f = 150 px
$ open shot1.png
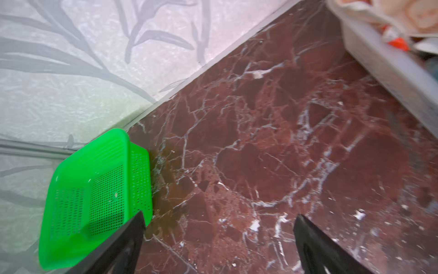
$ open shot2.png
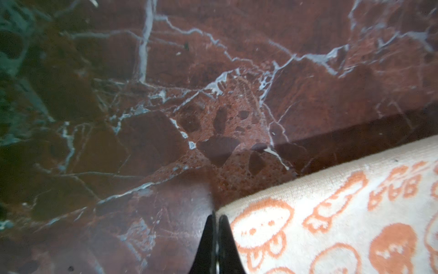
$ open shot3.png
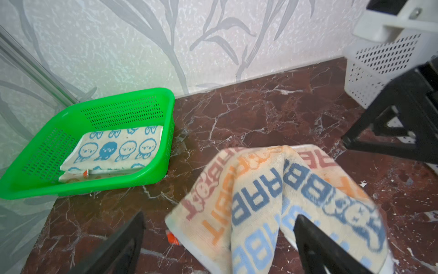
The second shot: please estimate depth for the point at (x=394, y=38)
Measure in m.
That's 0.125 meters.
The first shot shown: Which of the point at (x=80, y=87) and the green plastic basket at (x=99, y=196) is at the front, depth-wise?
The point at (x=80, y=87) sits closer.
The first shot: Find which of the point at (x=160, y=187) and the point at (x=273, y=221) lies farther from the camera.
The point at (x=160, y=187) is the more distant one.
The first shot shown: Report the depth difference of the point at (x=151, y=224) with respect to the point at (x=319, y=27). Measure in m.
It's 0.080 meters deeper.
